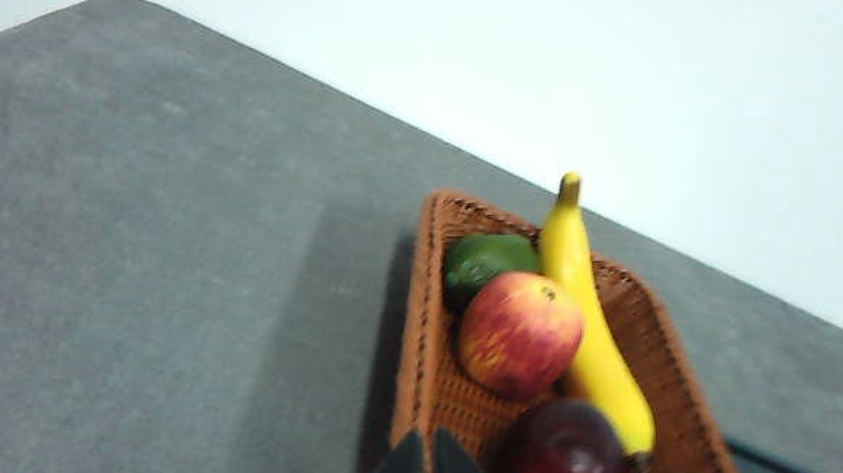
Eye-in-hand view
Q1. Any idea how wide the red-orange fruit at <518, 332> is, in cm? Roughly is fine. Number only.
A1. 7

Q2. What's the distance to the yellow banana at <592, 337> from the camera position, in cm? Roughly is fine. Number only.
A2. 42

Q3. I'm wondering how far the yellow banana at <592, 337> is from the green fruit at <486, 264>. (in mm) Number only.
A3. 82

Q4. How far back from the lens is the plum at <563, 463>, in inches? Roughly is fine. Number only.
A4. 12

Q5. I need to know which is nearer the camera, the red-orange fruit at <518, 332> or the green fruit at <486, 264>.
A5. red-orange fruit

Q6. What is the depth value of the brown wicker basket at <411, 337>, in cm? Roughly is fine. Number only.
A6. 32

